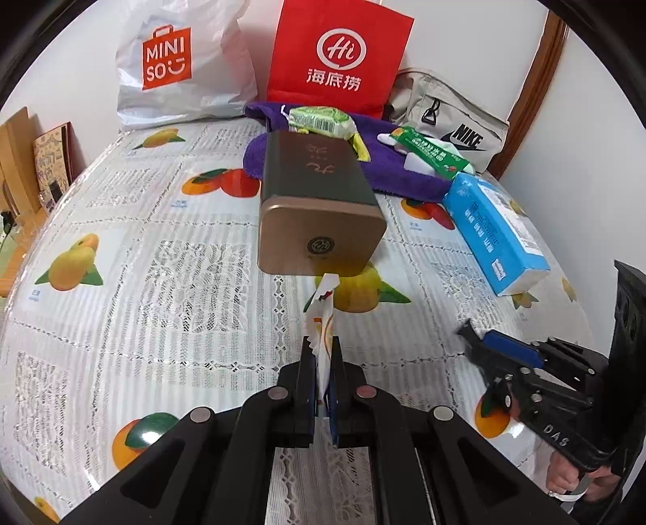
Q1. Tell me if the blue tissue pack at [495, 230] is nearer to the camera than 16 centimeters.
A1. no

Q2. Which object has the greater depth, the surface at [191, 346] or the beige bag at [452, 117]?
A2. the beige bag at [452, 117]

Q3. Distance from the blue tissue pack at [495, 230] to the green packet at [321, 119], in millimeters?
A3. 237 millimeters

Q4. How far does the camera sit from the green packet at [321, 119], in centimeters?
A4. 25.0 centimeters

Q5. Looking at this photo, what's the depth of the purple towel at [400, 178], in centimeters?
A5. 26.0 centimeters

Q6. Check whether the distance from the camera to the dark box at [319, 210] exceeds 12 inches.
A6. no

